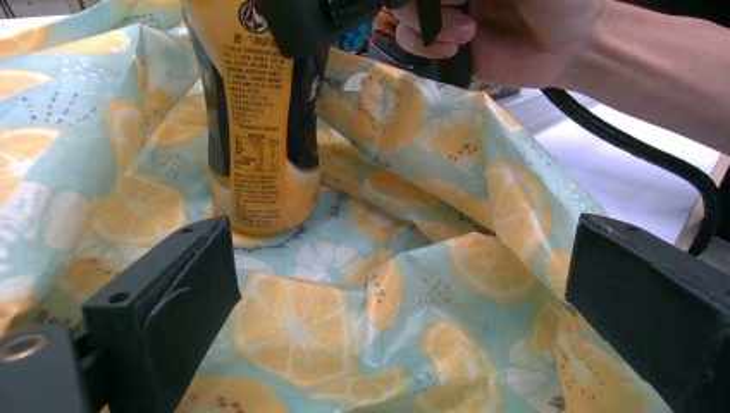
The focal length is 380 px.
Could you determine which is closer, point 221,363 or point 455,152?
point 221,363

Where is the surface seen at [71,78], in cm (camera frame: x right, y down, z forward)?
(-9.6, -4.2, 12.1)

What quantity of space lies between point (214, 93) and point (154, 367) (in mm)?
122

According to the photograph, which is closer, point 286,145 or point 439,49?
point 286,145

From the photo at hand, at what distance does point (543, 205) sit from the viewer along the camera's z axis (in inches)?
4.81

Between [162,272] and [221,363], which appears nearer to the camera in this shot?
[162,272]

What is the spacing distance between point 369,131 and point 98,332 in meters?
0.159

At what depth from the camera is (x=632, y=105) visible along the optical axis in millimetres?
249

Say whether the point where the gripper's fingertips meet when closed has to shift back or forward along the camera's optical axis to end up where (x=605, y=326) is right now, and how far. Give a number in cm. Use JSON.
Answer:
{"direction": "back", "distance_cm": 3.1}

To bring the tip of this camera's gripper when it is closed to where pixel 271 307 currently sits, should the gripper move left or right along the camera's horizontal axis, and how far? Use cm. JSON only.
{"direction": "left", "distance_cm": 4.8}

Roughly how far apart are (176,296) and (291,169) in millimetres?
118

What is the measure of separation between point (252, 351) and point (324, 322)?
0.030m

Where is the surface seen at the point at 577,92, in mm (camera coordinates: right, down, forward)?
(144, -78, 252)

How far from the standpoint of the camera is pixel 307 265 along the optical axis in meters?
0.192

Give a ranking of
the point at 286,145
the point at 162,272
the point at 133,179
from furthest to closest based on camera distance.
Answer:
the point at 133,179, the point at 286,145, the point at 162,272

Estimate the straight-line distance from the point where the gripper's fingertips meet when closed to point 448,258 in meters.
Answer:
0.060

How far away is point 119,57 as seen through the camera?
146 mm

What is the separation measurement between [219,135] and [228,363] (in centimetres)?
9.7

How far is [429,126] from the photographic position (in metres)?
0.183

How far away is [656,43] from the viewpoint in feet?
0.750

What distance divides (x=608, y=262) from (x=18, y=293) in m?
0.125

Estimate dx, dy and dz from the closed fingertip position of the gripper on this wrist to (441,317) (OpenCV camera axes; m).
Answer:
(0.023, 0.040, 0.045)

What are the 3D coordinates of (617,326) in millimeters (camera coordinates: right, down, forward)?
(54, 26, 79)

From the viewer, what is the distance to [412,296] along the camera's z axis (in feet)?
0.537

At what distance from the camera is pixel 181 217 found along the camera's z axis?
0.204 m

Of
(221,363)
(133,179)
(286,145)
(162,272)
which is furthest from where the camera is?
(133,179)

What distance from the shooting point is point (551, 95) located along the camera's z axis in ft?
0.883
